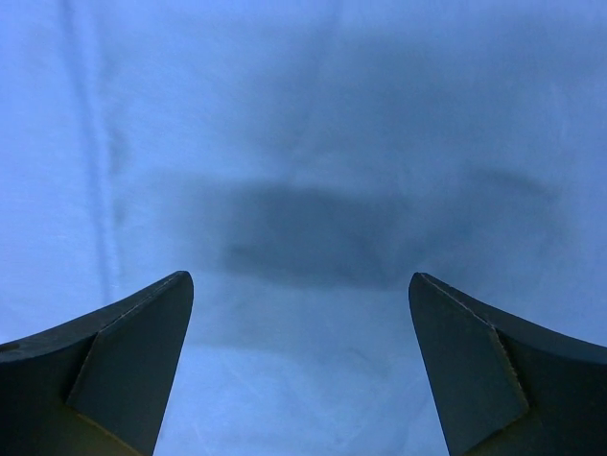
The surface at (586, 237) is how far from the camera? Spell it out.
Seventeen centimetres
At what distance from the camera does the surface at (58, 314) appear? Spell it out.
Nineteen centimetres
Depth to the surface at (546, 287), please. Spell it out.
Eighteen centimetres
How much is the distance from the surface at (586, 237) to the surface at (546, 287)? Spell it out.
Three centimetres
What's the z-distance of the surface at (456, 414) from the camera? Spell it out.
Ten centimetres
